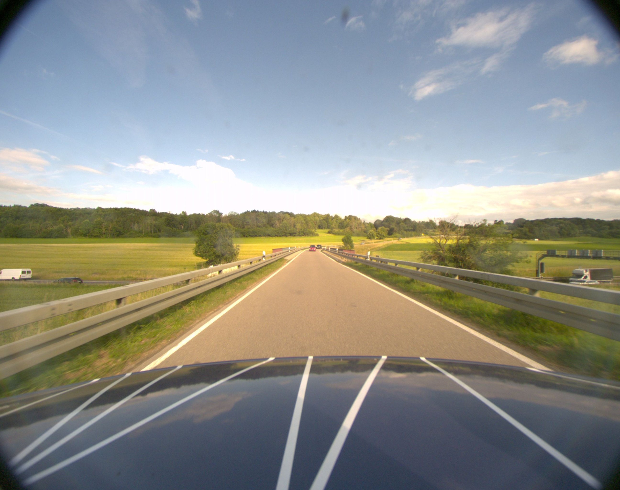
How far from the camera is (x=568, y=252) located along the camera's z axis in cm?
4517

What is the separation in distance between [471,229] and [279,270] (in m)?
16.4

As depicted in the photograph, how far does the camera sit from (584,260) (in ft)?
138

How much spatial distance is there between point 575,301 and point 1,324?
6004 centimetres

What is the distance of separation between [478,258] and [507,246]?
1.99 m

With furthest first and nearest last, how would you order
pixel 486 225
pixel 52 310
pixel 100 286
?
1. pixel 100 286
2. pixel 52 310
3. pixel 486 225

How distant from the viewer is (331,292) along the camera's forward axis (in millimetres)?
9593

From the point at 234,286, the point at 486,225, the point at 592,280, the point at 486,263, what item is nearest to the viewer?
the point at 234,286

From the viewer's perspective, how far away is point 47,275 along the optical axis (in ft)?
171

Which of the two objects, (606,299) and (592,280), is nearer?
(606,299)

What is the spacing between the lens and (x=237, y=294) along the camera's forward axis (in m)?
7.61

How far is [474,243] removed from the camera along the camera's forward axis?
18506mm

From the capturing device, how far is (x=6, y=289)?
33.6m

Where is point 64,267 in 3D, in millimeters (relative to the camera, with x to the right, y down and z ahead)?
(-71835, 5753, 63309)

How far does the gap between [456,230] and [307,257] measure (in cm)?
1667

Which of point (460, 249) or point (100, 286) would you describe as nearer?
point (460, 249)

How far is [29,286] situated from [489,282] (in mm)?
63547

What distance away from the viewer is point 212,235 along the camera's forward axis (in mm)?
55931

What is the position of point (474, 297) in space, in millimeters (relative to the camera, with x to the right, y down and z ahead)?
(3677, 1128, 4909)

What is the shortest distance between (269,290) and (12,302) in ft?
131

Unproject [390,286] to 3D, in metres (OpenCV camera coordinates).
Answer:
(3.48, 1.73, 9.60)

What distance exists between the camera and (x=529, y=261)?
15.8 metres

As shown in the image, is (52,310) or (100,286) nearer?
(52,310)
